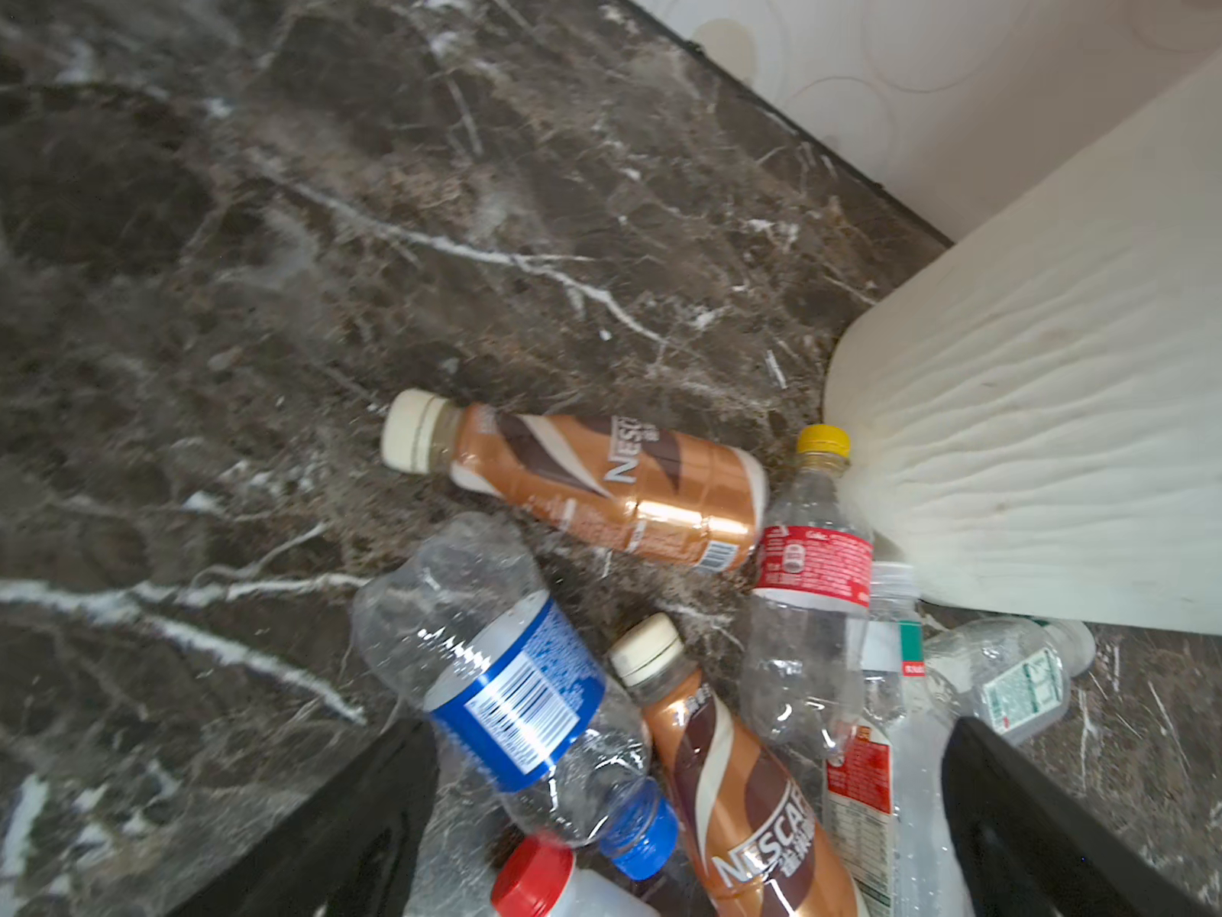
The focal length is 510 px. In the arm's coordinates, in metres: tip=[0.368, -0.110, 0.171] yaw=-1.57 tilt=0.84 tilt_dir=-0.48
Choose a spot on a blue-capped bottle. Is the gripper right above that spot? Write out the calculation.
Blue-capped bottle: at (465, 635)
Where the gripper would land: (542, 680)
Offset right in the picture ≈ -0.028 m
Offset up in the picture ≈ 0.016 m
Picture right, in the arm's axes = (cos(yaw), sin(yaw)) = (cos(-1.57), sin(-1.57)) = (0.001, -1.000)
Picture up, in the arm's axes = (-sin(yaw), cos(yaw)) = (1.000, 0.001)
Move = offset right × picture right + offset up × picture up = -0.028 × (0.001, -1.000) + 0.016 × (1.000, 0.001) = (0.016, 0.028) m
New position = tip + move = (0.368, -0.110) + (0.016, 0.028) = (0.384, -0.082) m
Length of the move = √(0.016² + 0.028²) = 0.032 m
Lined up (within 0.02 m)? 0.032 ≥ 0.02, so no
